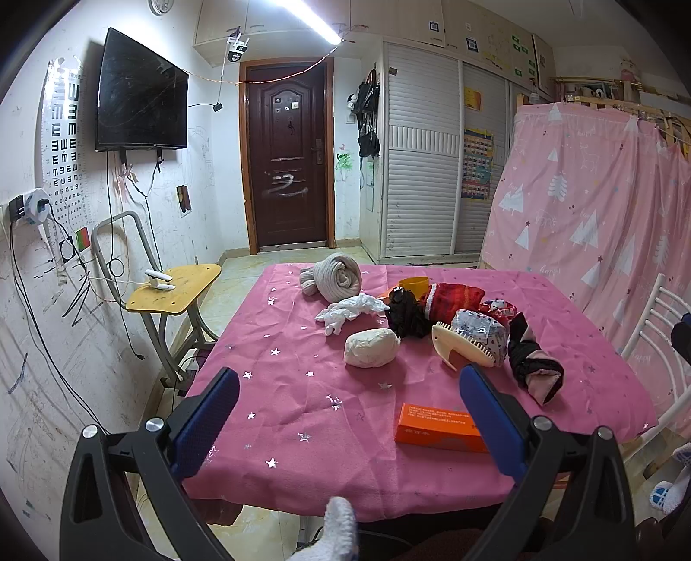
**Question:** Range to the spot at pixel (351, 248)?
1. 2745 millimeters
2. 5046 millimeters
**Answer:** 1

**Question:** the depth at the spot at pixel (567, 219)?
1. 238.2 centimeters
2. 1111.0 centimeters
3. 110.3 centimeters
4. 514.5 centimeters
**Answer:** 3

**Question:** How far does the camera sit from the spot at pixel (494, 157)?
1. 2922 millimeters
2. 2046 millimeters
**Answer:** 2

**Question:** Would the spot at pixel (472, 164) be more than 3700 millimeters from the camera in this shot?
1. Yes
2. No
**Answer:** 2

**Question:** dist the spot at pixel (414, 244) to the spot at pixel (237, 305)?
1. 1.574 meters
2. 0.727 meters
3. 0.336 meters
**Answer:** 1

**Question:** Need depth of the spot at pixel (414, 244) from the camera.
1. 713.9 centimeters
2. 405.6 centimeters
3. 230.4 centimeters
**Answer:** 3

